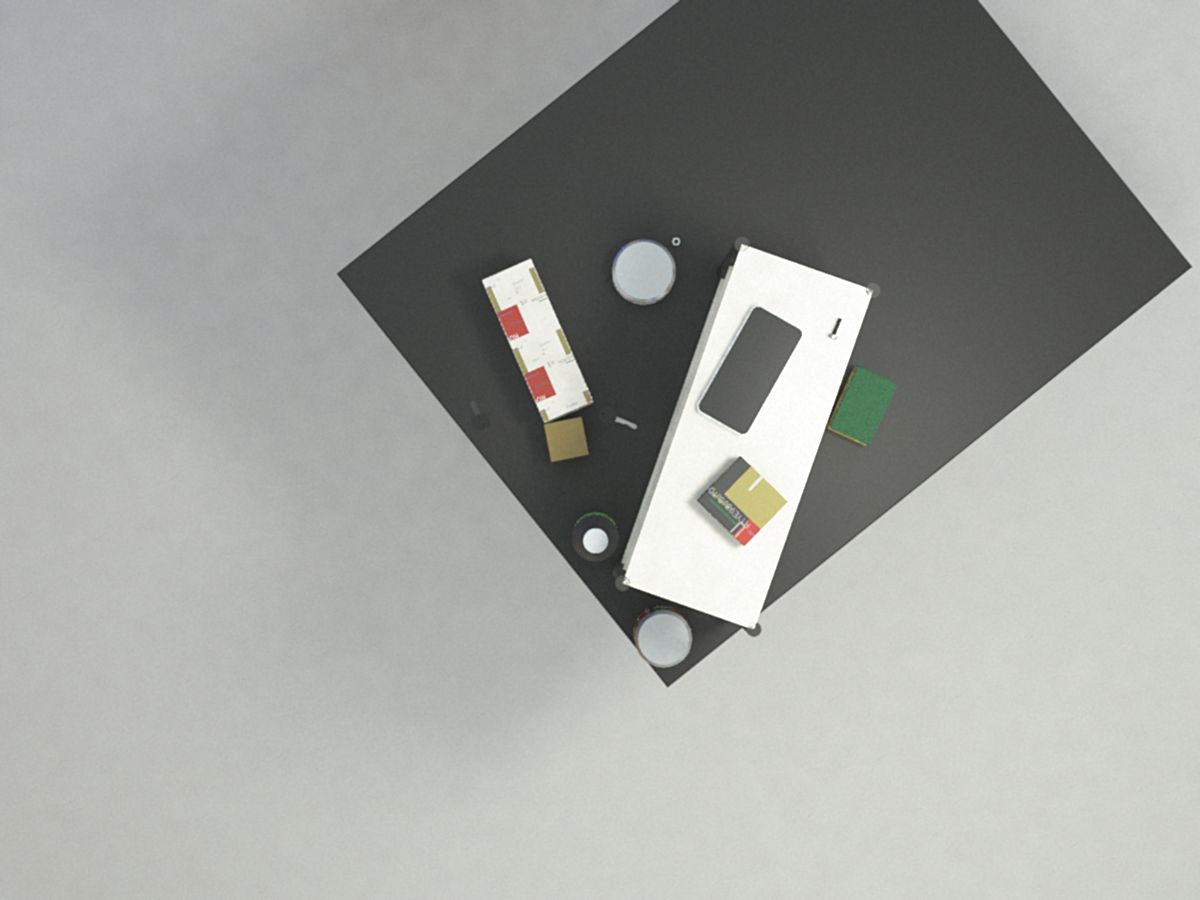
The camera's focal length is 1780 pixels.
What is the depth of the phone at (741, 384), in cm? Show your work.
True size ≈ 14.7 cm
Edge pixels: (719, 424), (780, 316)
Apparent size = √((780 - 719)² + (424 - 316)²) = 124 px
Distance from the camera = focal length · true size / apparent size = 1780 · 14.7 / 124 = 211.0 cm
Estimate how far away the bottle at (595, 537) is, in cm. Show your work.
True size ≈ 6.2 cm
Edge pixels: (595, 512), (595, 560)
Apparent size = 560 - 512 = 48 px
Distance from the camera = focal length · true size / apparent size = 1780 · 6.2 / 48 = 229.9 cm
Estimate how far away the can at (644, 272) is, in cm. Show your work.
True size ≈ 8.5 cm
Edge pixels: (644, 240), (644, 303)
Apparent size = 303 - 240 = 63 px
Distance from the camera = focal length · true size / apparent size = 1780 · 8.5 / 63 = 240.2 cm
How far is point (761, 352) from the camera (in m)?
2.103
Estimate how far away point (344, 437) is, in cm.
321.2
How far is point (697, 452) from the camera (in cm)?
211.0
